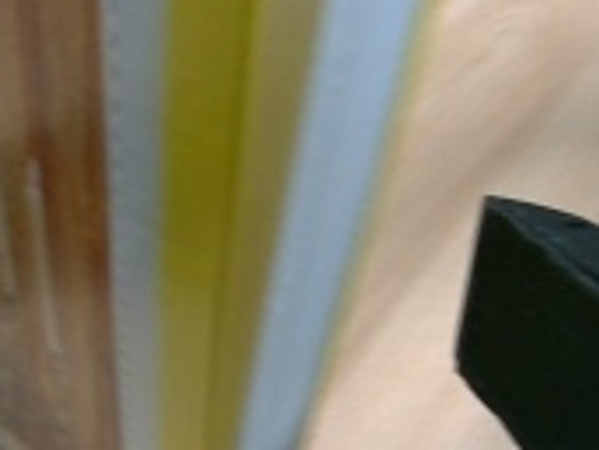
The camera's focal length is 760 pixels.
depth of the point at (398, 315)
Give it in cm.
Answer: 23
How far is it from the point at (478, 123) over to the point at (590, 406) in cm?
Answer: 23
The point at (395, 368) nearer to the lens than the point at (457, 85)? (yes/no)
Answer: yes
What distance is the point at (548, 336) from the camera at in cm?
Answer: 9
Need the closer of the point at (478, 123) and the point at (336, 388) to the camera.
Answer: point at (336, 388)
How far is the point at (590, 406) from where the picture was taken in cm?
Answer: 9
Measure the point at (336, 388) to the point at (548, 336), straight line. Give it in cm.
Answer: 12
